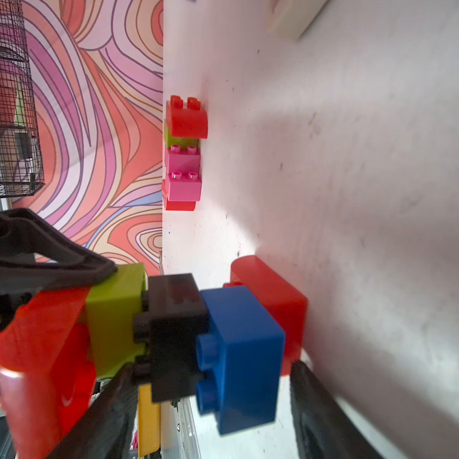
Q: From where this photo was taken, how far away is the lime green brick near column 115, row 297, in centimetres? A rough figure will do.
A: 10 cm
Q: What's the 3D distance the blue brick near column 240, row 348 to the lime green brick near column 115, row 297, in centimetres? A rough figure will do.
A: 5 cm
